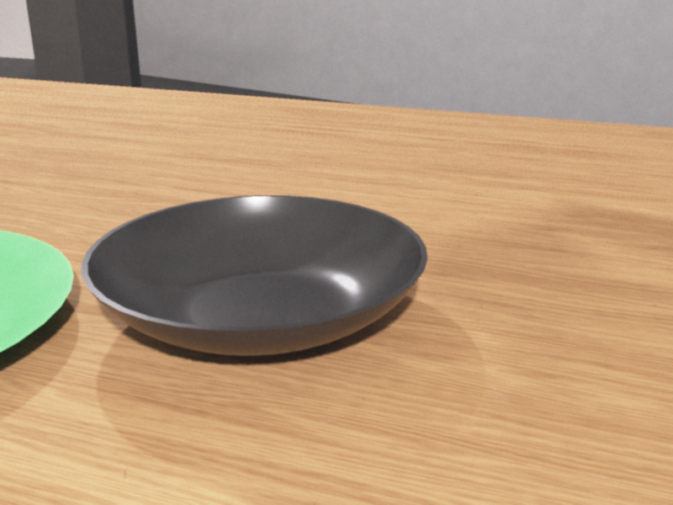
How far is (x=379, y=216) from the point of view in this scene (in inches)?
17.17

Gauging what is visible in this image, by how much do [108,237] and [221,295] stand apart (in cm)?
6.6

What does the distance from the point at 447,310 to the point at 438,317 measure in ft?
0.03

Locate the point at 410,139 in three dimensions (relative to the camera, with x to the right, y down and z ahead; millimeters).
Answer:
(69, -106, 729)

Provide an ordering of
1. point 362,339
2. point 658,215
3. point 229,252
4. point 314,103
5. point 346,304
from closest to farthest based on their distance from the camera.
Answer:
point 362,339 < point 346,304 < point 229,252 < point 658,215 < point 314,103

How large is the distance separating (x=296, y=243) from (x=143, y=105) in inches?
18.88

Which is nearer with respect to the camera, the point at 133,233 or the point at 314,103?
the point at 133,233

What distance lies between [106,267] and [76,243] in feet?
0.36

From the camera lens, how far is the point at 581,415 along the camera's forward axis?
1.047ft

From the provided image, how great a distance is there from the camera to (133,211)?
0.55m

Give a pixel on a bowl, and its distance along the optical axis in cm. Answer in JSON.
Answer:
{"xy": [254, 272], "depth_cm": 44.0}

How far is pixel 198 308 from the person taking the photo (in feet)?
1.31

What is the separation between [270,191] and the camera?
587mm

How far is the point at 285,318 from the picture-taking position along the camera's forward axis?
38.9 cm

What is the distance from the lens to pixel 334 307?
40.0cm

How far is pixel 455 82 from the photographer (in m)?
4.00

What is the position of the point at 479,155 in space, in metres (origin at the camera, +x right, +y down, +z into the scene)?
(0.125, -0.085, 0.678)

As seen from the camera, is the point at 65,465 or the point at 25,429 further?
the point at 25,429
